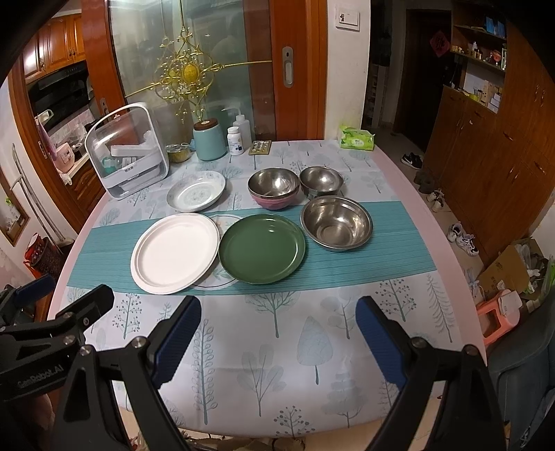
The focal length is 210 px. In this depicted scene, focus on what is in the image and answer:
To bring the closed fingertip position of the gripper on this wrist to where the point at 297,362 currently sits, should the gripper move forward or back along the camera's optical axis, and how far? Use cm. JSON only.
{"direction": "forward", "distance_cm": 16.5}

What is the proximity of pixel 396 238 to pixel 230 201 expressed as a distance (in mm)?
427

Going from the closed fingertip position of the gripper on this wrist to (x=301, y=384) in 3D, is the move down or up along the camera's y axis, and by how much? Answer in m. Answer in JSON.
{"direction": "down", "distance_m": 0.188}

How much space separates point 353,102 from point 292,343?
813 mm

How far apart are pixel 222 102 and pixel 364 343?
0.859 meters

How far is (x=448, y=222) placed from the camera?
1.426 m

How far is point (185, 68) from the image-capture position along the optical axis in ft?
1.708

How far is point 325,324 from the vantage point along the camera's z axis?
1.094 ft

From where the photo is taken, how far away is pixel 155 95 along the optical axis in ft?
1.940

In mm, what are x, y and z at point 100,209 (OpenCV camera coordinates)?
(-666, -111, 579)

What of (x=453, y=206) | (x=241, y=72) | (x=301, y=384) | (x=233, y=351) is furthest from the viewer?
(x=453, y=206)

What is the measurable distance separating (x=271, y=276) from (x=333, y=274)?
0.395 feet

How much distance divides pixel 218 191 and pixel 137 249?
269 mm

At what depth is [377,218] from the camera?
0.483 meters

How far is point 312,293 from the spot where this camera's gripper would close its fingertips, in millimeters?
258

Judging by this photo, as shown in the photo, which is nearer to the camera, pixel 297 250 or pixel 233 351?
pixel 233 351

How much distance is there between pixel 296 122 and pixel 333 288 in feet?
2.112

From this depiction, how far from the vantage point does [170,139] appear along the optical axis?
2.468 ft

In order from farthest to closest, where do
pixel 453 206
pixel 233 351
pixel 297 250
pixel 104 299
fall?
pixel 453 206
pixel 297 250
pixel 233 351
pixel 104 299

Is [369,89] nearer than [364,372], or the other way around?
[364,372]

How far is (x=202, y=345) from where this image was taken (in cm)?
31.5

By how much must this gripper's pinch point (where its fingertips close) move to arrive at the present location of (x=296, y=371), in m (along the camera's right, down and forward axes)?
(0.027, 0.170, 0.156)

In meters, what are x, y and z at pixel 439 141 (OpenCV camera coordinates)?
(1.568, -0.955, 1.458)

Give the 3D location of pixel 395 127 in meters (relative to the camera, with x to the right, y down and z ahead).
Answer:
(1.848, -1.747, 2.628)

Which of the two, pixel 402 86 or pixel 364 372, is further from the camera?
pixel 402 86

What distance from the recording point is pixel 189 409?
239mm

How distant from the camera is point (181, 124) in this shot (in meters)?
0.715
